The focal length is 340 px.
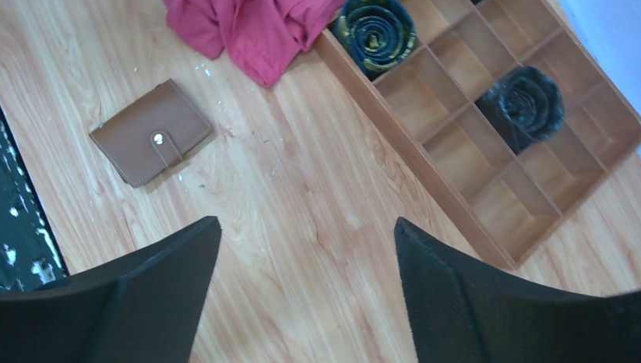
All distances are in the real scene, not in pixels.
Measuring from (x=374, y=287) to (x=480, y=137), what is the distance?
0.720ft

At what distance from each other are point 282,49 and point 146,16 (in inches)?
6.41

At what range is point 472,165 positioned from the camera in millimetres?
418

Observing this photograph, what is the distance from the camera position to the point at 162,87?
0.364 meters

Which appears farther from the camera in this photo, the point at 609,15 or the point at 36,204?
the point at 609,15

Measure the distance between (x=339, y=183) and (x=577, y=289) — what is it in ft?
1.098

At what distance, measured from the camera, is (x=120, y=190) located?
14.00 inches

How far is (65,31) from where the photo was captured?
36.7 centimetres

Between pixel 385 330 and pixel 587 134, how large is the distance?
37.7cm

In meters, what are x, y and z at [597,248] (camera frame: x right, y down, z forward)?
(0.363, 0.087, 0.439)

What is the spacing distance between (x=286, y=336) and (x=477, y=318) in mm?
331

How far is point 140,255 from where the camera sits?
0.321 ft

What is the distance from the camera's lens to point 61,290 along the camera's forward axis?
0.068 metres

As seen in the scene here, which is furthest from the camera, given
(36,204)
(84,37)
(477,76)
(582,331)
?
(477,76)

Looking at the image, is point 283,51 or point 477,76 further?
point 477,76

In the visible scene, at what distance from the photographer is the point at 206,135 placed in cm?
36.7

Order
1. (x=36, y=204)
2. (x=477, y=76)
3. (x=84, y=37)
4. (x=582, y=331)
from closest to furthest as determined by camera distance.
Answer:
(x=582, y=331) < (x=36, y=204) < (x=84, y=37) < (x=477, y=76)

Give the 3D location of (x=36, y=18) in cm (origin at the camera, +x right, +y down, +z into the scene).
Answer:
(-31.4, -18.0, 36.4)

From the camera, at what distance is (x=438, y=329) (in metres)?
0.095

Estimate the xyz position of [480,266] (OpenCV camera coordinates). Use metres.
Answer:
(0.043, 0.023, 0.091)

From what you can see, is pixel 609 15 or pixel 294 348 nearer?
pixel 294 348

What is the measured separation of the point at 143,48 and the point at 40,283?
0.889 feet

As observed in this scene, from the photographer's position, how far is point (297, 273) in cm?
37.4
